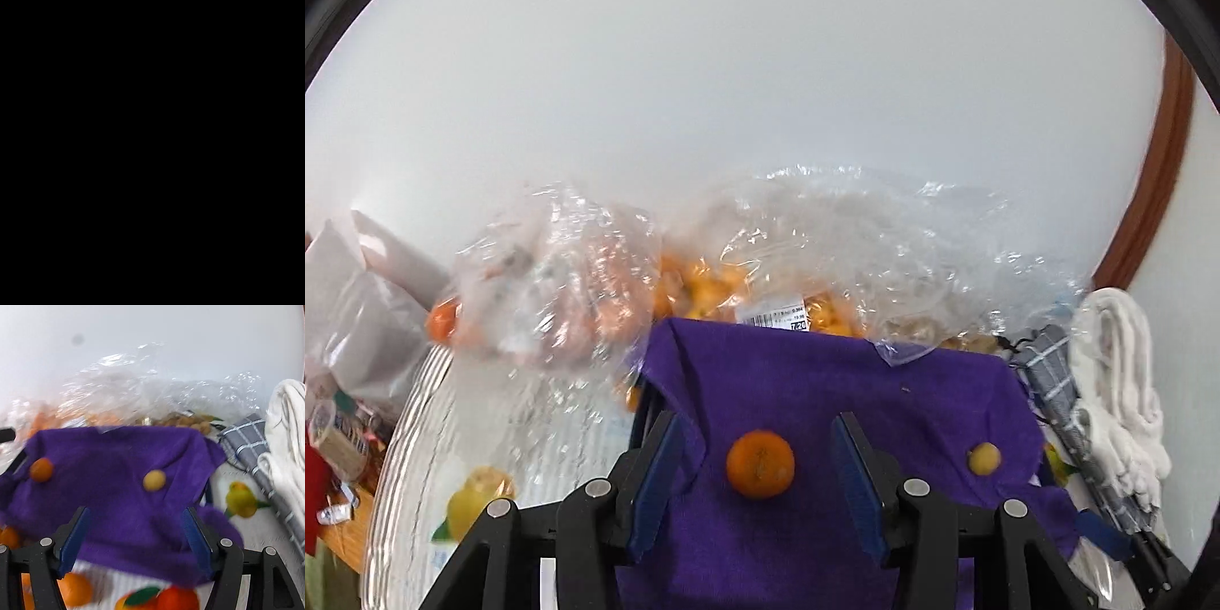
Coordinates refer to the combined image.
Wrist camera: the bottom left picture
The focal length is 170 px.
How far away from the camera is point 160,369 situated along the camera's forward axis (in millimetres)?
274

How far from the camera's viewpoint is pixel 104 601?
4.45 inches

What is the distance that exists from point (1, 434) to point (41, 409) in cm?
22.6

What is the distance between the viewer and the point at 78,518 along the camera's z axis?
0.269ft

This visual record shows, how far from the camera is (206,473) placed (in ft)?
0.65

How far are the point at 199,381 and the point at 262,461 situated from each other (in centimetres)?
15.9

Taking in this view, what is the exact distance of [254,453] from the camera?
22.5 cm

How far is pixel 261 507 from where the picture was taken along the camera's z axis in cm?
19.1

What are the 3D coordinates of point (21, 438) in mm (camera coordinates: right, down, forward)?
(-287, -48, 280)

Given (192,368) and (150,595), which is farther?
(192,368)

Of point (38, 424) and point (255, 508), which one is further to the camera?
point (38, 424)

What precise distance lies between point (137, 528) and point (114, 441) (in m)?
0.16

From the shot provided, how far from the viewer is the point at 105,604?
0.11m

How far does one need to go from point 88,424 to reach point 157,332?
0.24m

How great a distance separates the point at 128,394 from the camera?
29.5 centimetres

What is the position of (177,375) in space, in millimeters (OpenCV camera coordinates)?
(57, -179, 325)

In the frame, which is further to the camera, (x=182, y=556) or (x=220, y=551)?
(x=182, y=556)

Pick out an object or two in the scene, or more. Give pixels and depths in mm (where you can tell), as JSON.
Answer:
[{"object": "white striped towel", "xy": [301, 455]}, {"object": "grey checked folded cloth", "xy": [246, 441], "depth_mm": 240}, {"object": "small round yellow fruit", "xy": [154, 480], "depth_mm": 203}]
